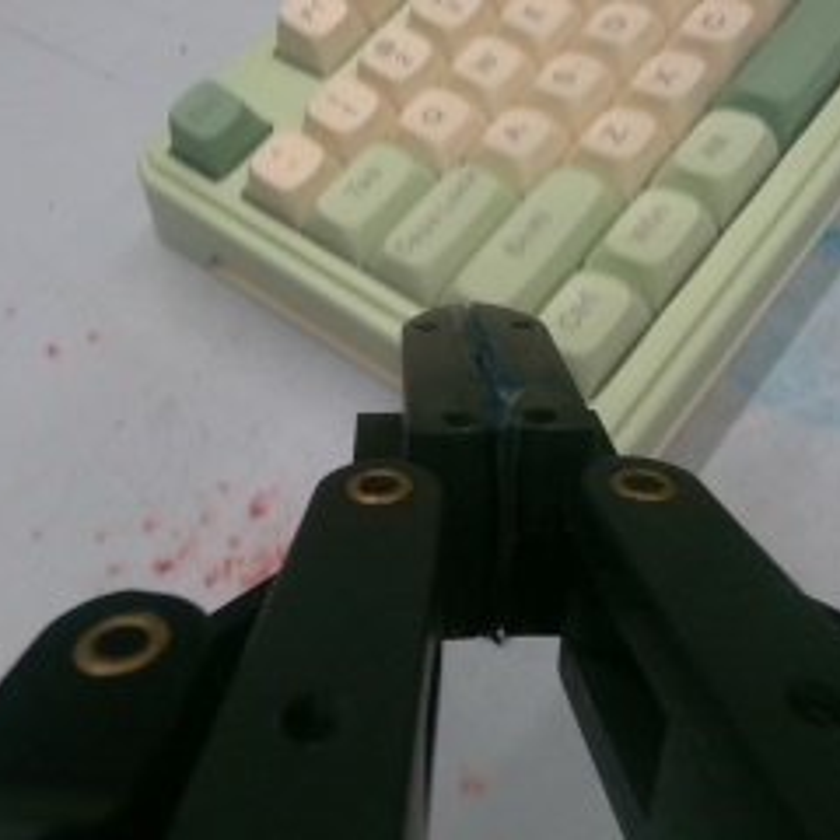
Could you tell me the width of the Ctrl key at (218, 131)?

2.0 centimetres

What's the z-distance of the keyboard from the camera?
a) 15.8 centimetres b) 9.6 centimetres c) 25.8 centimetres d) 5.9 centimetres

a

What distance is the green space bar from the camera at?
a) 15.5 centimetres b) 31.5 centimetres

a

